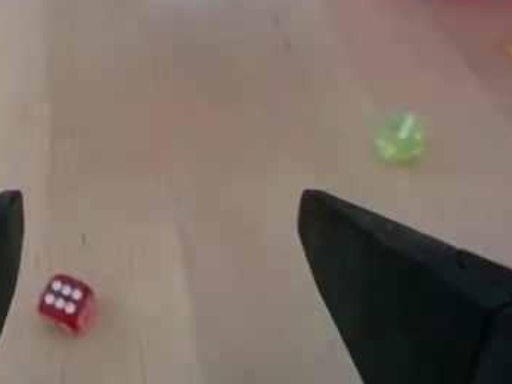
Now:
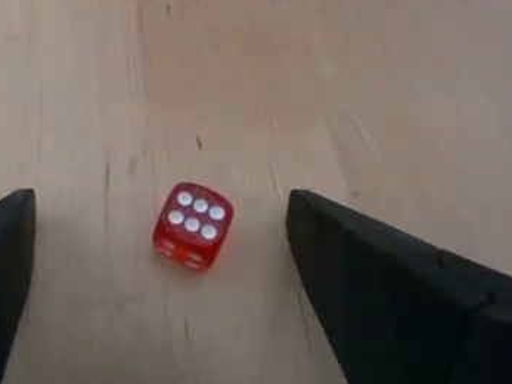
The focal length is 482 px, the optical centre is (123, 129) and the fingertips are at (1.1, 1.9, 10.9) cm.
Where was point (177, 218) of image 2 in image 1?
[50, 300]
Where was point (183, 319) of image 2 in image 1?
[62, 371]
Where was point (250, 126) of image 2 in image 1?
[118, 224]
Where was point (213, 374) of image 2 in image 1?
out of view
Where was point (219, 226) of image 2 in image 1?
[78, 303]
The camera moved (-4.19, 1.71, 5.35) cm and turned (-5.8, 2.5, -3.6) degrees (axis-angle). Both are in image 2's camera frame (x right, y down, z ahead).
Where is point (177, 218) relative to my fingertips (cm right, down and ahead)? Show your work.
Match in image 1: (50, 300)
Lens distortion: small
Corrected for the turn = (50, 300) rotated by (5.8, -2.5, 3.6) degrees = (22, 243)
Parallax in x = 22 - 177 = -155 px
Pixels from centre = 22 - 123 = -101 px
Depth = (focal length * move right - pixels from centre * move ahead) / parallax = (482 * (-4.19) - (-101) * 5.35) / (-155) = (-2019.58 - (-540.35)) / (-155) = -1479.23 / (-155) = 9.5 cm
Right of the camera = (x - centre x) * depth / focal length = (177 - 123) * 9.5 / 482 = 1.1 cm
Down from the camera = (y - centre y) * depth / focal length = (218 - 129) * 9.5 / 482 = 1.8 cm
Offset = (right, down, depth) - fingertips = (1.1, 1.8, 9.5) - (1.1, 1.9, 10.9) = (0.0, -0.1, -1.4) cm
Would closing now pinch that exact spot? yes
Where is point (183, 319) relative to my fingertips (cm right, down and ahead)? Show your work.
Match in image 1: (62, 371)
Lens distortion: small
Corrected for the turn = (62, 371) rotated by (5.8, -2.5, 3.6) degrees = (31, 309)
Parallax in x = 31 - 183 = -152 px
Pixels from centre = 31 - 123 = -92 px
Depth = (focal length * move right - pixels from centre * move ahead) / parallax = (482 * (-4.19) - (-92) * 5.35) / (-152) = (-2019.58 - (-492.2)) / (-152) = -1527.38 / (-152) = 10.0 cm
Right of the camera = (x - centre x) * depth / focal length = (183 - 123) * 10.0 / 482 = 1.2 cm
Down from the camera = (y - centre y) * depth / focal length = (319 - 129) * 10.0 / 482 = 3.9 cm
Offset = (right, down, depth) - fingertips = (1.2, 3.9, 10.0) - (1.1, 1.9, 10.9) = (0.1, 2.0, -0.9) cm
Would closing now pinch that exact spot? maybe
